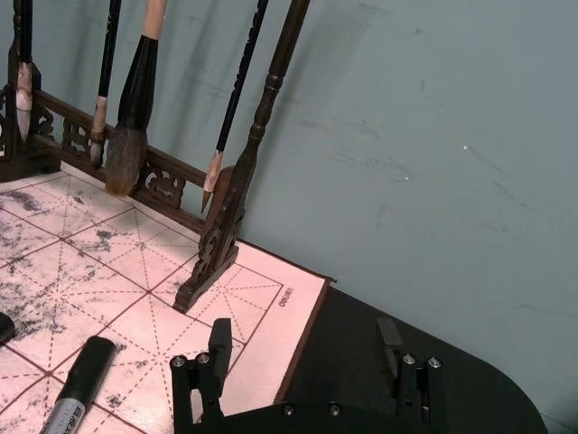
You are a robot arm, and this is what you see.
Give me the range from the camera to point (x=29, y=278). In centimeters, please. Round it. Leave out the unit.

28

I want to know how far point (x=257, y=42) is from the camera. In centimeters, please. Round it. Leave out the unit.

37

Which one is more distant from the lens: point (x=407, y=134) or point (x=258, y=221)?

point (x=258, y=221)

